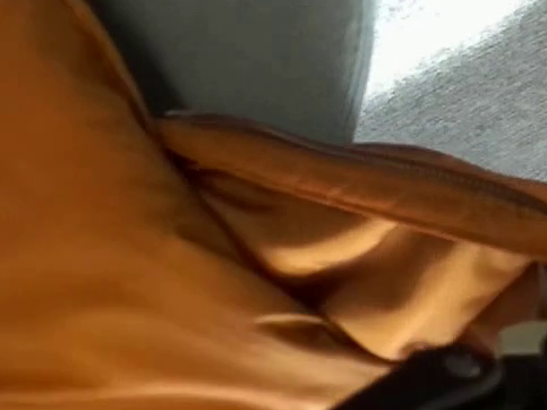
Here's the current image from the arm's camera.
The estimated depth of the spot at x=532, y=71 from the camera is 29.6 inches.
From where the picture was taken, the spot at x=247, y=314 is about 10.6 inches away.
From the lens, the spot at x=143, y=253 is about 10.9 inches away.
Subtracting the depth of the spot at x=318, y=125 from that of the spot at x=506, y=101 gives 17.9 inches.
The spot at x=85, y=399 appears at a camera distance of 10.8 inches.
